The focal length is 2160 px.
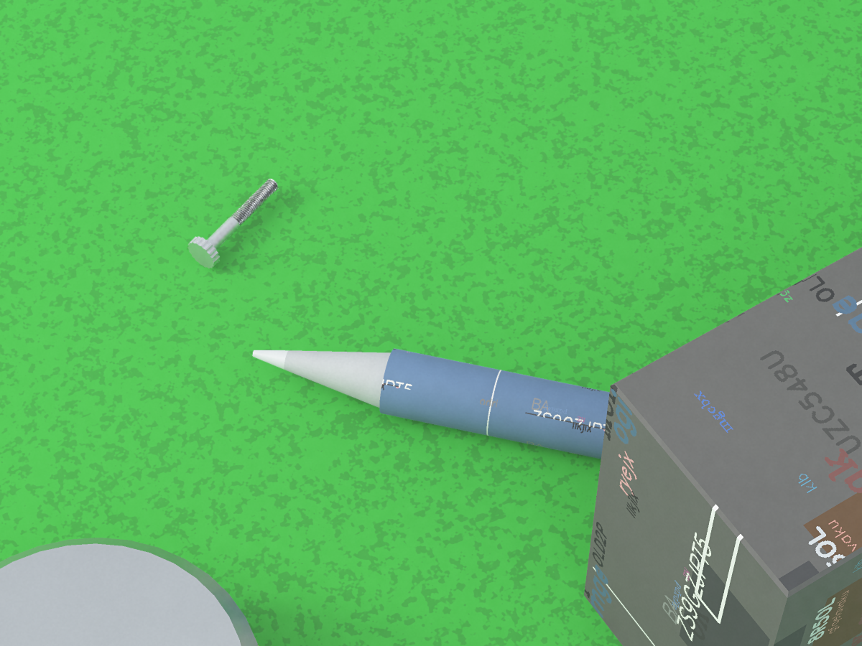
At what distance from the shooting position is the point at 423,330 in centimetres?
59.7

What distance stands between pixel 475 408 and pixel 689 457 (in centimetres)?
11.5

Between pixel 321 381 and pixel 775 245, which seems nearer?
pixel 321 381

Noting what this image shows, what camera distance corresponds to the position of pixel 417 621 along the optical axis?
1.787 feet

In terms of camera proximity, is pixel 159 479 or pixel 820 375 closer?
pixel 820 375

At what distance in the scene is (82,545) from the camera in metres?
0.517

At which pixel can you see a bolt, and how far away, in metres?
(210, 245), 0.603 metres

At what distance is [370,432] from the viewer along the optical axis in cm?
57.8

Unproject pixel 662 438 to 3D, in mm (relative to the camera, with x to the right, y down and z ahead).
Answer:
(50, 25, 461)

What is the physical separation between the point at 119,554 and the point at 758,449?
0.157m

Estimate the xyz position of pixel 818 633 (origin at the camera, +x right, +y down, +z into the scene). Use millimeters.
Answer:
(84, 68, 469)

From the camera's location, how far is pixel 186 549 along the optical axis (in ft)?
1.827

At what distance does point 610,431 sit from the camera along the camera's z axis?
1.582 ft

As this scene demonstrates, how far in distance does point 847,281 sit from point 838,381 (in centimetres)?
2.8

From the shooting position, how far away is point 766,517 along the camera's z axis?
17.72 inches

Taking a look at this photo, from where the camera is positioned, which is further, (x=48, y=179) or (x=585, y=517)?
(x=48, y=179)

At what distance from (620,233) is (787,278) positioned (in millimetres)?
49

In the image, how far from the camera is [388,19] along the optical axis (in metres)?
0.666
